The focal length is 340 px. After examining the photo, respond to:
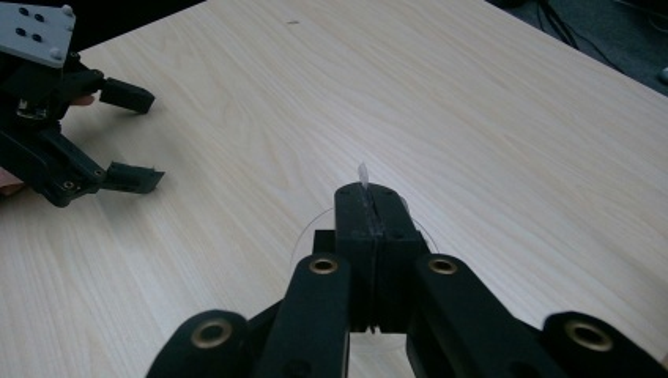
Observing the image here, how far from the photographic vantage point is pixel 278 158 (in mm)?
304

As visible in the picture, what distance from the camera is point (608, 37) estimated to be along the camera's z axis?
1.427 metres

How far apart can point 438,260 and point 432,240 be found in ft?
0.644

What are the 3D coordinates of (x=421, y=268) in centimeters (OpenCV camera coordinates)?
(1.9, 1.7, 7.3)

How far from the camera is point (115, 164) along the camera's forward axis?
0.251m

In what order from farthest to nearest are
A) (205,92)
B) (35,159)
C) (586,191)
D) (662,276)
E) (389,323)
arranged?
(205,92) > (586,191) > (662,276) > (35,159) > (389,323)

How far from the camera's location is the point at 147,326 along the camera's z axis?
0.758 feet

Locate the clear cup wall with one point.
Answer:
(363, 170)

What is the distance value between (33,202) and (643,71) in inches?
72.34

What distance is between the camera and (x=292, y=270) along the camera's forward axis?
250mm

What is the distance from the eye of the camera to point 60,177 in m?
0.221

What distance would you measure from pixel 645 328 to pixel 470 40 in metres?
0.315

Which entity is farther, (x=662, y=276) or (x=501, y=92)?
(x=501, y=92)

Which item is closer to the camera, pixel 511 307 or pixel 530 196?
pixel 511 307

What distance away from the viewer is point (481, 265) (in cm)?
25.4

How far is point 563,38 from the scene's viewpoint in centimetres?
142.1

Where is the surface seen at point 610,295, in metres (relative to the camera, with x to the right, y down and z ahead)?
(0.198, 0.076, 0.243)

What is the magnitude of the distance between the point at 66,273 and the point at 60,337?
1.80 inches
